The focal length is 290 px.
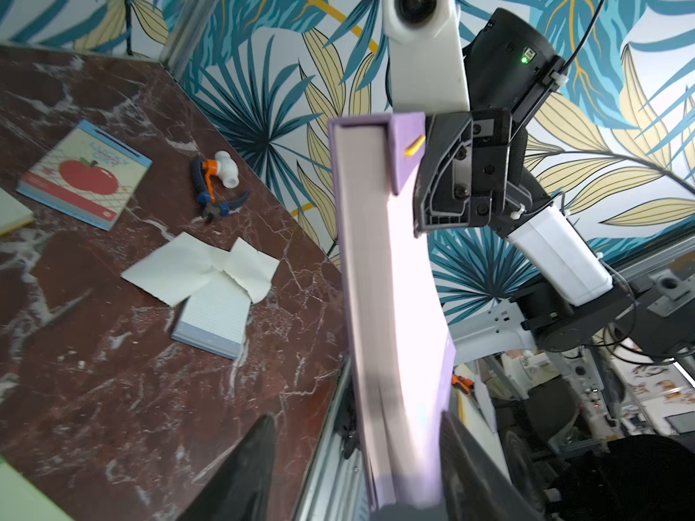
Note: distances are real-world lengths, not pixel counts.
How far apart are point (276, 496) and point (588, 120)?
0.80 metres

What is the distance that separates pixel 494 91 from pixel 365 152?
0.21 meters

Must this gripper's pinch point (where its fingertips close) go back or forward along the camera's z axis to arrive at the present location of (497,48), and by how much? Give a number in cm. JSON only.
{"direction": "forward", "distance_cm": 11.9}

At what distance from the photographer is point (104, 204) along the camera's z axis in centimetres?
40.2

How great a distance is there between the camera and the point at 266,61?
2.204ft

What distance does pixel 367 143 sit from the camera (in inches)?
2.93

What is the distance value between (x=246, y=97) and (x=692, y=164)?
3.125 ft

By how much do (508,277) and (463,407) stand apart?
398 mm

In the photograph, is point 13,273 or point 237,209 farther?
point 237,209

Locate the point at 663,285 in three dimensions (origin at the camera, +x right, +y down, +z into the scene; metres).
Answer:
(0.694, 0.050, 0.620)

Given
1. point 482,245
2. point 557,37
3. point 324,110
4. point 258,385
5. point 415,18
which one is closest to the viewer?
point 415,18

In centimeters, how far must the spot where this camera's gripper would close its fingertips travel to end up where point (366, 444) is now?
1.6

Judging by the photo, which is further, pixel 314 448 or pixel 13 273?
pixel 314 448

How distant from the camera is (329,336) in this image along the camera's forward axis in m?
0.63

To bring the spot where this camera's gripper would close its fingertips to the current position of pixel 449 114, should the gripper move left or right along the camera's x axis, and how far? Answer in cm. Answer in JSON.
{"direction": "right", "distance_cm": 6.0}

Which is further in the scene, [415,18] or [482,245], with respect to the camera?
[482,245]

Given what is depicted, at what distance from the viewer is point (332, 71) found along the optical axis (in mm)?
643

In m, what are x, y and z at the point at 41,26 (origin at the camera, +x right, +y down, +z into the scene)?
(-0.486, -0.349, 0.474)

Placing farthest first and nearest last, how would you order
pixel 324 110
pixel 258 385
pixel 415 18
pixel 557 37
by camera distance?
1. pixel 324 110
2. pixel 557 37
3. pixel 258 385
4. pixel 415 18

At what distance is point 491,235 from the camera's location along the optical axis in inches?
28.09

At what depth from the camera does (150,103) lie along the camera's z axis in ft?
1.90

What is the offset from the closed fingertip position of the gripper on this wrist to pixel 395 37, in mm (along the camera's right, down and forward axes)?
(25, -168, 67)

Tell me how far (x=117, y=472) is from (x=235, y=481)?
0.34 m

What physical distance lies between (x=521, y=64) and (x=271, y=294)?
48.7 cm

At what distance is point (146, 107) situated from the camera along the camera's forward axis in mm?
569

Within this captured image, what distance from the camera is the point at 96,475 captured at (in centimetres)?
28.5

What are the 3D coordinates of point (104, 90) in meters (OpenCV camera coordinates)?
(-0.423, -0.278, 0.517)
